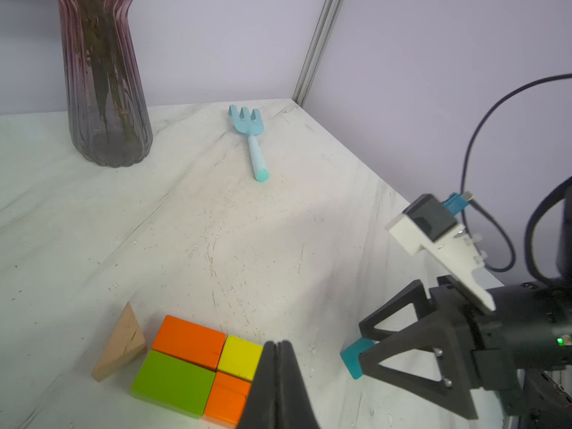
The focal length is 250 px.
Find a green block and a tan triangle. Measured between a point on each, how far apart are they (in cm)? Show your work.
Green block: at (174, 384), depth ≈ 20.4 cm
Tan triangle: at (125, 346), depth ≈ 21.0 cm
Difference across the image ≈ 5.2 cm
Depth difference = 21.0 - 20.4 = 0.6 cm
Total distance = √(difference across the image² + depth difference²) = √(5.2² + 0.6²) = 5.2 cm
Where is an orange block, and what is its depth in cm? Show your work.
Location: (189, 341)
Opposite edges: (159, 331), (221, 353)
Apparent span = √((221 - 159)² + (353 - 331)²) = 66 px
Actual span ≈ 5.9 cm
Distance from the camera = focal length × actual span / apparent span = 250 × 5.9 / 66 = 22.3 cm
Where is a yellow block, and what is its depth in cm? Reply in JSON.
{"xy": [240, 357], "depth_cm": 23.3}
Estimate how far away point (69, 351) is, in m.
0.22
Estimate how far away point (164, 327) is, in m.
0.23
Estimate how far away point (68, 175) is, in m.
0.33
